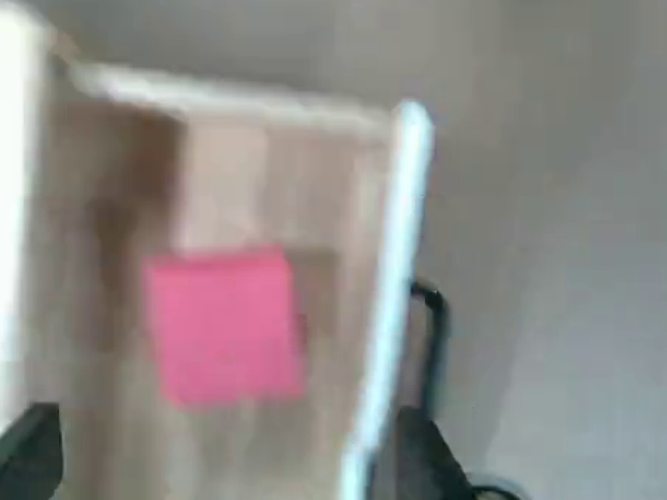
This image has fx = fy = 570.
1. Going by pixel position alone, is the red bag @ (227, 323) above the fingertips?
Yes.
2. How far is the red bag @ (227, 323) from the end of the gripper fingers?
About 108 millimetres straight-line.
